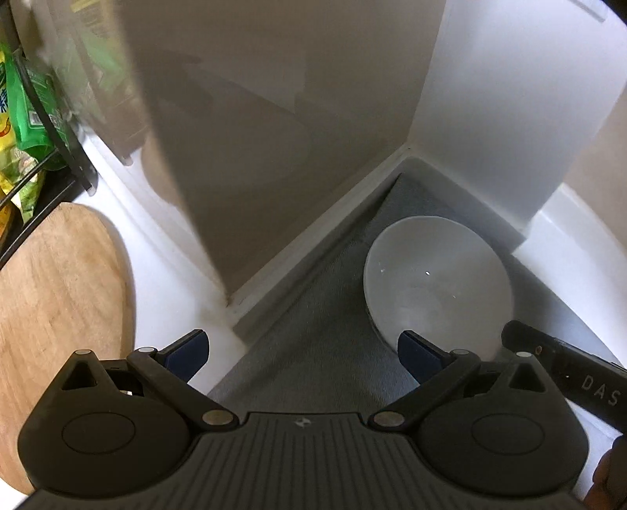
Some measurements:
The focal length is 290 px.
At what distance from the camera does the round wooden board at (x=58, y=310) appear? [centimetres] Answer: Roughly 20.2 centimetres.
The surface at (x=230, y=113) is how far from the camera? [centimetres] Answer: Roughly 8.7 centimetres.
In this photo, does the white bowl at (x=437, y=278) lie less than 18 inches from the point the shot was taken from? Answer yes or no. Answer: Yes.
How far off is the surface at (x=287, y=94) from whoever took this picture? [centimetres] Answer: Roughly 10.0 centimetres.
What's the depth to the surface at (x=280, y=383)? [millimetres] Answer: Roughly 198 millimetres.
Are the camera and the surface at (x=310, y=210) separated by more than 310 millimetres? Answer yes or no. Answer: No.
